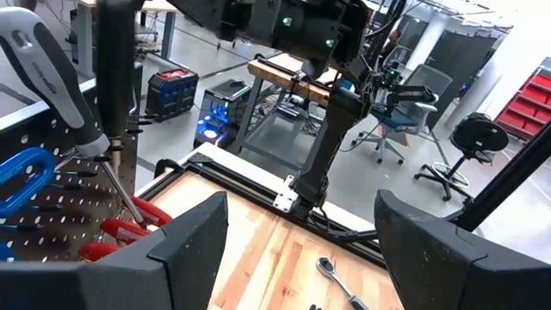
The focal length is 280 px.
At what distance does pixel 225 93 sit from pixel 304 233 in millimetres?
1661

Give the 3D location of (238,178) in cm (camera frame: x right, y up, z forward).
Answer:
(-12.4, -6.7, 88.4)

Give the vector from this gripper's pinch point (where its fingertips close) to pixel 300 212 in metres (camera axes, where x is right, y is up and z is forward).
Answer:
(0.059, -0.141, 0.706)

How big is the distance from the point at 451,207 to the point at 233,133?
8.241ft

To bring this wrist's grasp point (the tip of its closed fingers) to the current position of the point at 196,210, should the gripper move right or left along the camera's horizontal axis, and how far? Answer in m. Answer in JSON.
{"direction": "left", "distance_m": 0.035}

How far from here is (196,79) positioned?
2.699 meters

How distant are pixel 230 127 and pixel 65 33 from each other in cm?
223.9

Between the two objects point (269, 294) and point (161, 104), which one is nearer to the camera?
point (269, 294)

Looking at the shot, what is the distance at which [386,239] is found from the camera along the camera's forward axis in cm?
9.3

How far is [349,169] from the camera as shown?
3021 mm

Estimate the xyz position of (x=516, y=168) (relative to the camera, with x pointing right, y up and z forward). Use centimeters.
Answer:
(49.8, -2.3, 57.4)

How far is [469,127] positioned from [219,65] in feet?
10.835

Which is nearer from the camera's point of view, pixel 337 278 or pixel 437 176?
pixel 337 278

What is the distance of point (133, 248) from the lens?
62 mm

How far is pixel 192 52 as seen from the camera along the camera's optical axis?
4105 mm

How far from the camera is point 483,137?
2980 millimetres

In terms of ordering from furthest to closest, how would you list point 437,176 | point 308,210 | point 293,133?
1. point 437,176
2. point 293,133
3. point 308,210

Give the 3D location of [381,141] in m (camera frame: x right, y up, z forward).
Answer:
(1.319, 0.198, 3.513)

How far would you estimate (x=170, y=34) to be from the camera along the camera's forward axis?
3486 millimetres

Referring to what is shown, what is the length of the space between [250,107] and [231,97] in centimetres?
18.1

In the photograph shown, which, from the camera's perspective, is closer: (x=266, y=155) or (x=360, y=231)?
(x=360, y=231)

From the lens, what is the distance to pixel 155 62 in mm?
3451

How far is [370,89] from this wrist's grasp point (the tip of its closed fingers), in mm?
514

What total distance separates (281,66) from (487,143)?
8.073 ft

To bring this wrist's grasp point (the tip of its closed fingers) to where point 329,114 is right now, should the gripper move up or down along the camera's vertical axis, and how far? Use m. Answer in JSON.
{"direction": "up", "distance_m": 0.113}

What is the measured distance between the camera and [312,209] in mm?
865

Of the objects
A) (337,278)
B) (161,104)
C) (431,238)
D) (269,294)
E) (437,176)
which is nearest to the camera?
(431,238)
